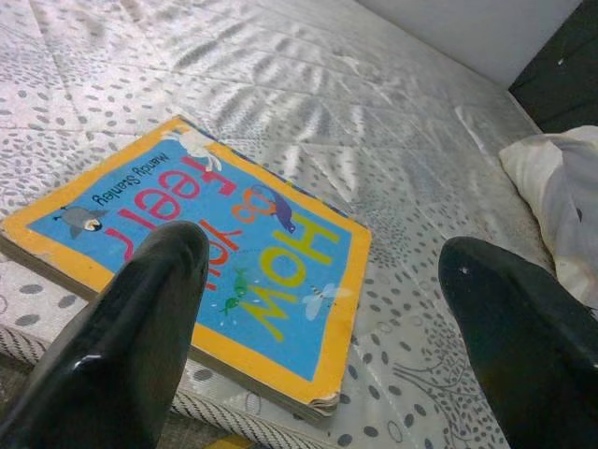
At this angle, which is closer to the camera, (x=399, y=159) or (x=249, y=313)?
(x=249, y=313)

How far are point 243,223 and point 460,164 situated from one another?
453 mm

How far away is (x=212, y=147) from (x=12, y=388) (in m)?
0.207

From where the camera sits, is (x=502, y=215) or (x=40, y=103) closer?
(x=40, y=103)

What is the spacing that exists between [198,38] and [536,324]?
499 mm

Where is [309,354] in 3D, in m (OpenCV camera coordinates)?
(0.004, 0.075, 0.217)

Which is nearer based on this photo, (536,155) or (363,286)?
(363,286)

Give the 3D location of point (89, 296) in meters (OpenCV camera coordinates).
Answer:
(-0.108, 0.037, 0.189)

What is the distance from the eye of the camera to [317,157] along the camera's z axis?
0.393 meters

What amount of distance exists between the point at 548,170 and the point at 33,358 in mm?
640

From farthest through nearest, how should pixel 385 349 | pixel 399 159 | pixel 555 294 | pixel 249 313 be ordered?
pixel 399 159 → pixel 385 349 → pixel 249 313 → pixel 555 294

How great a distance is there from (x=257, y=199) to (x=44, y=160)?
0.462ft

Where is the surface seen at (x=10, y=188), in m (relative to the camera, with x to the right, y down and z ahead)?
(-0.166, -0.020, 0.212)

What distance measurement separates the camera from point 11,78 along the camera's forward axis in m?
0.273

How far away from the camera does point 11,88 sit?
0.266 metres

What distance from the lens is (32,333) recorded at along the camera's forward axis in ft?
0.552

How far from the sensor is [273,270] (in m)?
0.250

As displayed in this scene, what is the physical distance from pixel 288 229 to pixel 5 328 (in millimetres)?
175

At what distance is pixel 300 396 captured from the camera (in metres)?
0.197

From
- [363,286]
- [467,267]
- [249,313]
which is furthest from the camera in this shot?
[363,286]

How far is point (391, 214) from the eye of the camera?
1.258 feet

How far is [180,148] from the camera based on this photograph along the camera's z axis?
0.294 meters

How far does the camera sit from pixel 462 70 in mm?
1216
